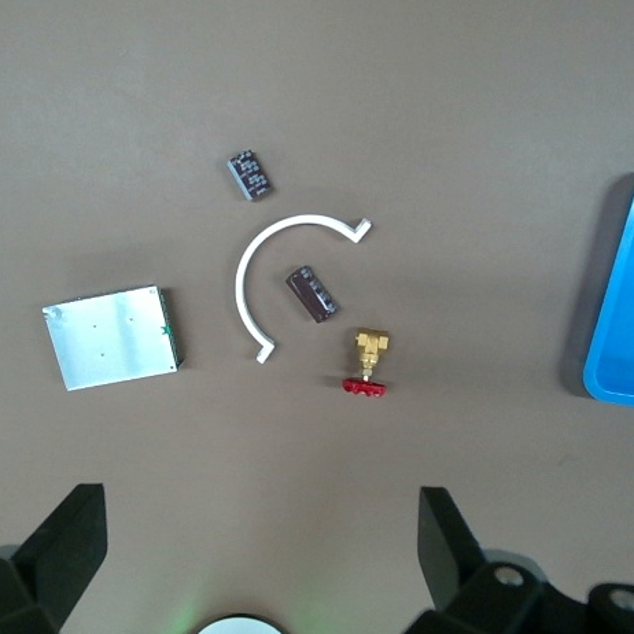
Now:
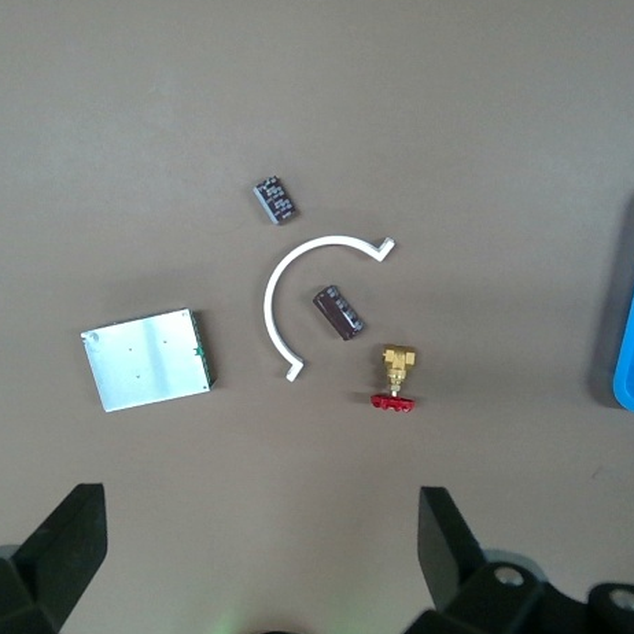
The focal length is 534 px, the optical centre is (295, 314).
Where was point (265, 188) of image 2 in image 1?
[239, 162]
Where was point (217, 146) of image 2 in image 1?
[190, 115]
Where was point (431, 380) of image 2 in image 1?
[404, 365]
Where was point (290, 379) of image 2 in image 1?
[260, 361]
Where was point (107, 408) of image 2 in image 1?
[69, 386]
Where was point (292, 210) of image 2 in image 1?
[267, 186]
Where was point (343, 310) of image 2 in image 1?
[317, 292]
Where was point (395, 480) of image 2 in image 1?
[364, 465]
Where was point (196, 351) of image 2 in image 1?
[164, 330]
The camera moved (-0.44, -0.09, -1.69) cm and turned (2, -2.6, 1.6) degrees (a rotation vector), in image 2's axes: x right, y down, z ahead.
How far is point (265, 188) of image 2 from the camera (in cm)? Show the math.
In image 1: (239, 162)
Lens distortion: small
Corrected for the turn = (239, 162) rotated by (-2, 2.6, -1.6) degrees = (260, 184)
Parallax in x = 260 - 265 = -5 px, too small to triangulate
Depth by eye: about 58.5 cm
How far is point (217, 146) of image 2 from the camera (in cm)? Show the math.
In image 1: (190, 115)
Lens distortion: small
Corrected for the turn = (190, 115) rotated by (-2, 2.6, -1.6) degrees = (211, 140)
Parallax in x = 211 - 217 = -6 px, too small to triangulate
Depth by eye: about 60.1 cm
